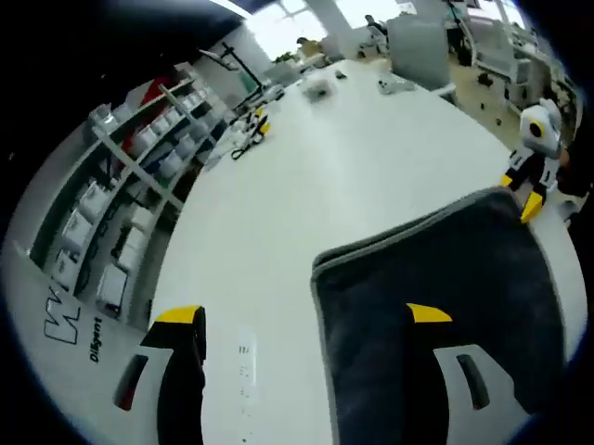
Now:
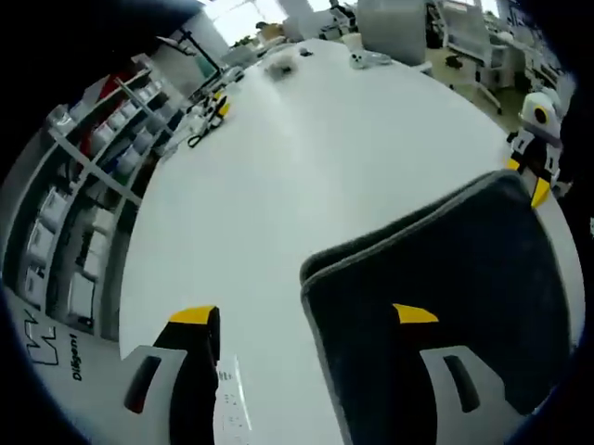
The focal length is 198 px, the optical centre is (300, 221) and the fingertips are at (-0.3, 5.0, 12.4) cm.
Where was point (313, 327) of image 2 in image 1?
[318, 315]
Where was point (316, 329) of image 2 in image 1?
[320, 317]
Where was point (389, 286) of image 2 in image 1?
[399, 284]
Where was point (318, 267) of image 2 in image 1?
[327, 261]
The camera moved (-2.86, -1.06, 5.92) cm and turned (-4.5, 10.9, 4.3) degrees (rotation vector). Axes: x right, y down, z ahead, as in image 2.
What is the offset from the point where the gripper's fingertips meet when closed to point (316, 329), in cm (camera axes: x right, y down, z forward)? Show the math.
In image 1: (320, 317)
Lens distortion: too large to triangulate
Depth by eye ~ 18.8 cm
Right of the camera ~ 1.6 cm
Down from the camera ~ 11.5 cm
Offset = (right, down, depth) - fingertips = (1.6, 11.5, 18.8) - (-0.3, 5.0, 12.4) = (1.9, 6.5, 6.4) cm
Between the fingers? no
